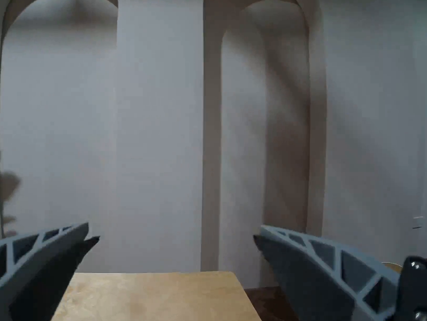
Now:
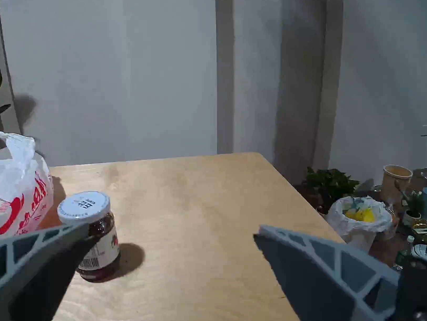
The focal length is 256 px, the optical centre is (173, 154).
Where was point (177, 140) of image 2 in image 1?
[159, 234]
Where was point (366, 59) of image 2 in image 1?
[351, 156]
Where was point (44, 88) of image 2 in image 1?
[31, 168]
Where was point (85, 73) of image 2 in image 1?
[73, 158]
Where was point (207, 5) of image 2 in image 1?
[195, 105]
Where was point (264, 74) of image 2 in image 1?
[250, 170]
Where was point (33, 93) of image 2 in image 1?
[19, 171]
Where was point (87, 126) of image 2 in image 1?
[68, 210]
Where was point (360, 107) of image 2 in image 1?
[348, 204]
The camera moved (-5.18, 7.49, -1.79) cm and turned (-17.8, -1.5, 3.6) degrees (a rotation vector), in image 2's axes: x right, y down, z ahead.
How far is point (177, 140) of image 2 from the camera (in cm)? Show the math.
In image 1: (159, 234)
Lens distortion: small
With the camera's turn undone = (159, 234) rotated by (17.8, 1.5, -3.6) degrees = (169, 152)
Shift in y = 152 - 140 = 12 px
Pixels from centre = 152 - 154 = -2 px
Depth = (focal length × move down - pixels from centre × move ahead) / shift = (256 × 7.49 - (-2) × (-1.79)) / 12 = (1917.44 - 3.58) / 12 = 1913.86 / 12 = 159.5 cm
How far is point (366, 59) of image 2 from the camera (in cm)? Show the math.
In image 1: (351, 156)
Lens distortion: too large to triangulate
Estimated depth ≈ 145.8 cm
